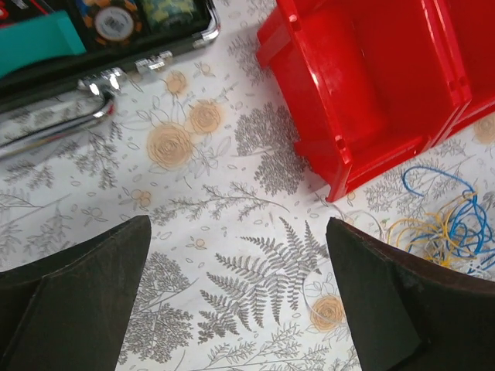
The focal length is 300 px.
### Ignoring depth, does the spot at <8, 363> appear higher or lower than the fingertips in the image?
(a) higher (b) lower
b

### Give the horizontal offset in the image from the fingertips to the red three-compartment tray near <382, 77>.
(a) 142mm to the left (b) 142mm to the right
b

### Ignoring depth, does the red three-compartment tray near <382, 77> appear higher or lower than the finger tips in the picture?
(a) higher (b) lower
a

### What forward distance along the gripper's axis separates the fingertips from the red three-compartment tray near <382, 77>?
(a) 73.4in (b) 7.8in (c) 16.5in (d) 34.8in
b

